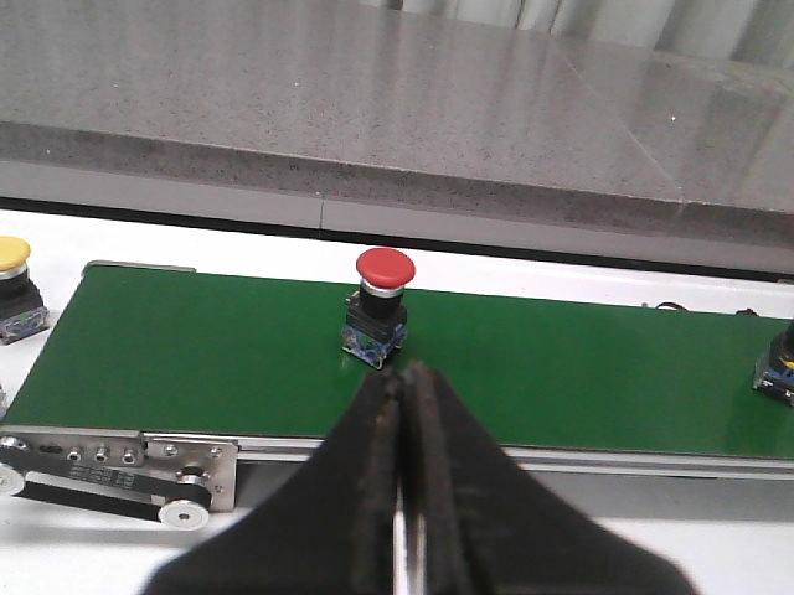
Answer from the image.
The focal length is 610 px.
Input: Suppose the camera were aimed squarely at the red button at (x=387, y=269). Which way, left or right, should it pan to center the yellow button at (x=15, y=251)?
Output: left
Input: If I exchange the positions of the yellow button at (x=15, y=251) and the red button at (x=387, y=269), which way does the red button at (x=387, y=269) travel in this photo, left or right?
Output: left
